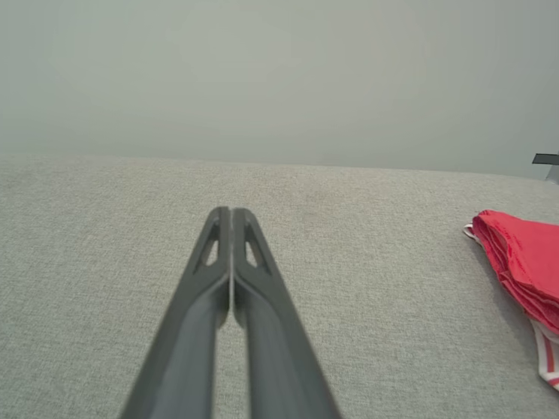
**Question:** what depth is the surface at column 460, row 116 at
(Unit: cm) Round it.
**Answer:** ~68 centimetres

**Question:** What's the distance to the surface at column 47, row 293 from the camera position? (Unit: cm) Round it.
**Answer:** ~26 centimetres

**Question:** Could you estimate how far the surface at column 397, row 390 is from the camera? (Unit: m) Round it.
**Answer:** ~0.24 metres

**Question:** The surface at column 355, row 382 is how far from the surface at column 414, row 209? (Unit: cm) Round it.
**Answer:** ~21 centimetres

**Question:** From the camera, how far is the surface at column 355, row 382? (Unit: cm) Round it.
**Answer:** ~24 centimetres

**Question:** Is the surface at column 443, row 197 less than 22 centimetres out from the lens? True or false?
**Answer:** false

